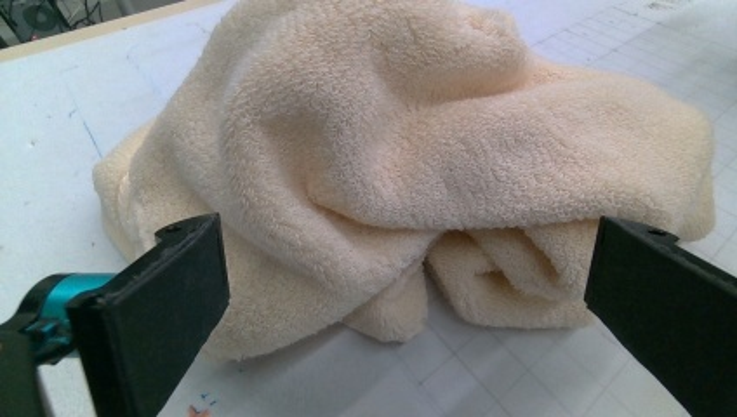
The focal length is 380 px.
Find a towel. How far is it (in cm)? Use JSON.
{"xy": [409, 165], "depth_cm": 12.8}
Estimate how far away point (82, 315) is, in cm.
5.3
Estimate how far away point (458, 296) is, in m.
0.165
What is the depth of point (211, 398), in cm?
15.3
